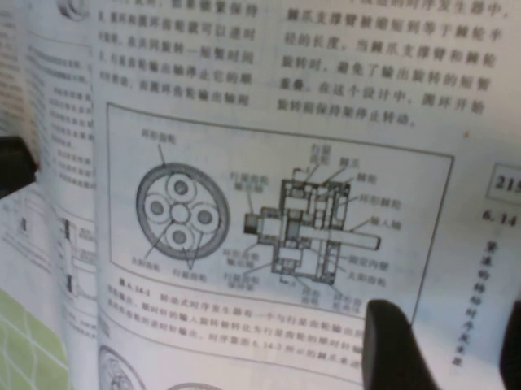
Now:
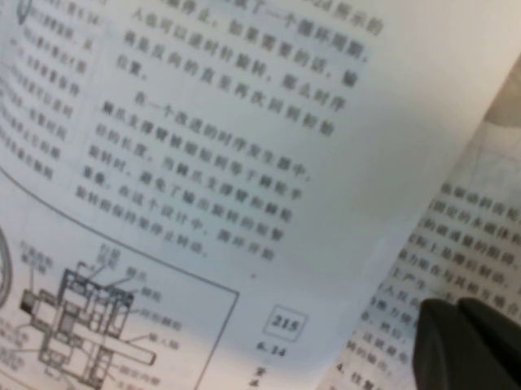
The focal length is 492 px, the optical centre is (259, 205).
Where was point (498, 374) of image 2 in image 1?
on the gripper
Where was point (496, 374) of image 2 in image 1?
on the gripper
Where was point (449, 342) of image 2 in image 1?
on the gripper
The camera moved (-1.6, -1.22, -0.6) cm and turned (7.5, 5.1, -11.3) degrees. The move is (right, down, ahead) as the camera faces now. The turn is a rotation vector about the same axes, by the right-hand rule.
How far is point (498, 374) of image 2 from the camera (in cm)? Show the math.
Match in image 1: it moves with the camera, so can't triangulate
Depth ≈ 8.6 cm
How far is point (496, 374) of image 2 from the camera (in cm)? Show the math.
Match in image 1: it moves with the camera, so can't triangulate
Depth ≈ 8.6 cm
